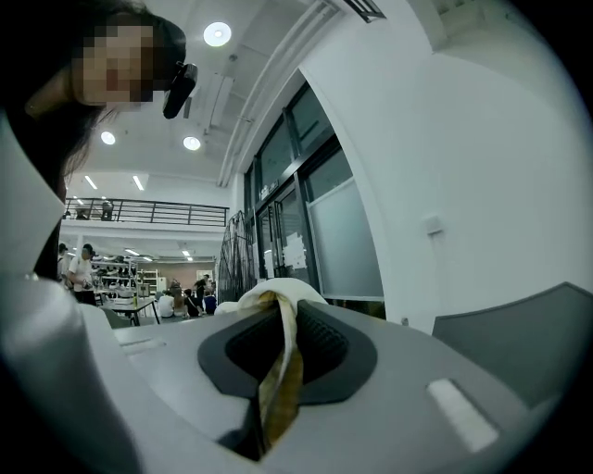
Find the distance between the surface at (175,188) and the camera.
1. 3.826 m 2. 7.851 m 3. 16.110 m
1
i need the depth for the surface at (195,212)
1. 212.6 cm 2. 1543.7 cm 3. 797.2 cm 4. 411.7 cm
4
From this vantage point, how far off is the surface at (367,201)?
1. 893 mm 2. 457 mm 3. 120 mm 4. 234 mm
1
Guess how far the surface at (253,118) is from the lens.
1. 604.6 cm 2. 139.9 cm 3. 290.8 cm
3
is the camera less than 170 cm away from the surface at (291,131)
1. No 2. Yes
1
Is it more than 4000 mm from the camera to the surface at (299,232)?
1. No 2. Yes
1
